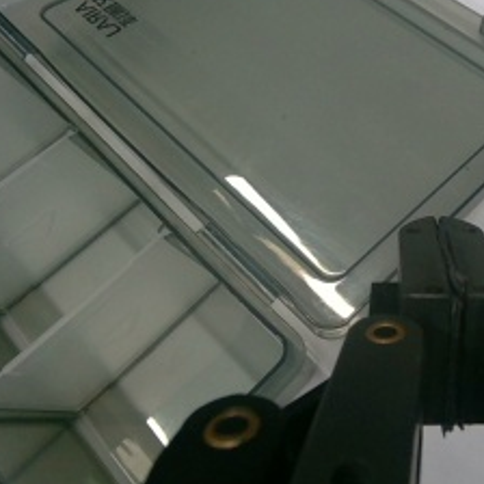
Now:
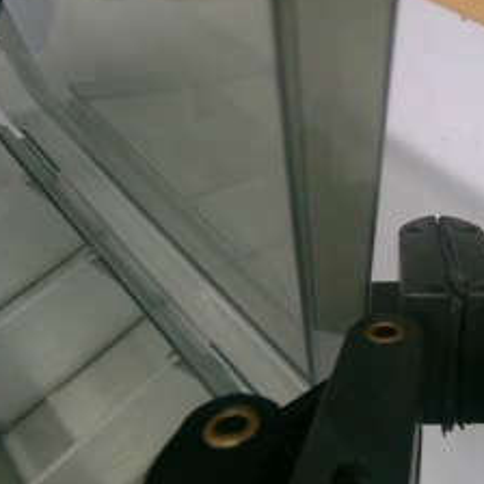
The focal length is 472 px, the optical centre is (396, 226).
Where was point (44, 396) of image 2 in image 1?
[36, 281]
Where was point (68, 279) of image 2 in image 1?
[48, 157]
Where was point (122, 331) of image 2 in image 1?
[111, 219]
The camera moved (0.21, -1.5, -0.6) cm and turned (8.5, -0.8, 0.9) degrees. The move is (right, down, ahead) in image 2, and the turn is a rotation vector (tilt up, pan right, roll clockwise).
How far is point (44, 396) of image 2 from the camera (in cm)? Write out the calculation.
In image 1: (36, 281)
Lens distortion: too large to triangulate
Estimated depth ≈ 16.5 cm
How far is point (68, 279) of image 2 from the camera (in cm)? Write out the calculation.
In image 1: (48, 157)
Lens distortion: small
Without the rotation = (48, 157) rotated by (-8.5, 0.8, -0.9) degrees = (61, 233)
Shift in y = 233 − 279 = -46 px
Pixels from centre = 233 − 226 = 7 px
Depth = (focal length × move down − pixels from centre × move ahead) ÷ shift = (472 × (-1.5) − 7 × (-0.6)) ÷ (-46) = (-708 − (-4.2)) ÷ (-46) = -703.8 ÷ (-46) = 15.3 cm
